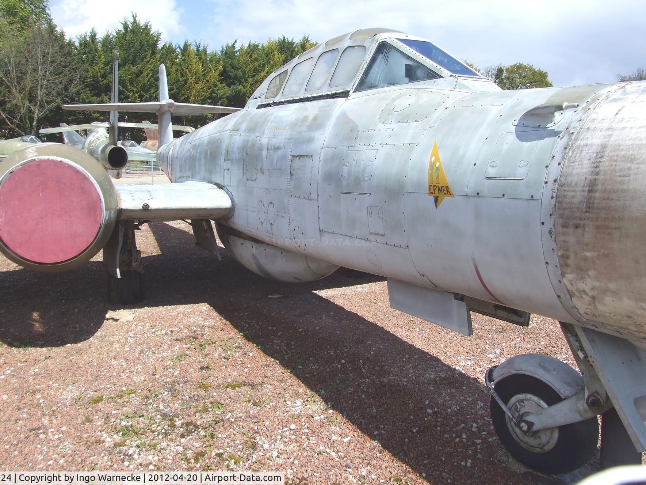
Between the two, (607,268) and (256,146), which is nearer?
(607,268)

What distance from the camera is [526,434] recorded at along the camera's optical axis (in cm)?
277

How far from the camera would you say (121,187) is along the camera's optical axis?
576 cm

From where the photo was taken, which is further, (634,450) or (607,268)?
(634,450)

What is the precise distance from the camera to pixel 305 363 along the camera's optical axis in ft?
14.2

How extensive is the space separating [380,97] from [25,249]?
11.5ft

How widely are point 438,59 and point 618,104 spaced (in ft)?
6.47

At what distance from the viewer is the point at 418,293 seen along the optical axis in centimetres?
321

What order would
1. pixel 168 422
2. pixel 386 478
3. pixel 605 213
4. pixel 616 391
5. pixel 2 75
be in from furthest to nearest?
pixel 2 75 → pixel 168 422 → pixel 386 478 → pixel 616 391 → pixel 605 213

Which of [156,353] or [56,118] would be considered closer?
[156,353]

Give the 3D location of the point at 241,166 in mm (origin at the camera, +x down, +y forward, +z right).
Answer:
(-865, 5106, -937)

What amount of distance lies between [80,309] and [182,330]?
160 cm

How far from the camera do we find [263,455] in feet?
9.80

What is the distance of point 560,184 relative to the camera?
202 cm

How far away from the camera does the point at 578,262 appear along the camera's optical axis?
6.55 ft

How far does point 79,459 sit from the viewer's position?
2909mm

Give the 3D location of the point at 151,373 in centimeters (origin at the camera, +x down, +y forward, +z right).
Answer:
(120, 409, -157)

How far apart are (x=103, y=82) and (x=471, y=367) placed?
3796 centimetres

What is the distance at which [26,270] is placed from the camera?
7407 millimetres

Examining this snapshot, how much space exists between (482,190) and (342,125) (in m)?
1.56

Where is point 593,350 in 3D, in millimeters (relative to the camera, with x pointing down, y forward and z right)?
(564, 2344, 1415)

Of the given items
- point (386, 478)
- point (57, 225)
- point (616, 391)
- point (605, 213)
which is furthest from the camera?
point (57, 225)

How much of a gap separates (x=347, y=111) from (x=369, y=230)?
1.11 m
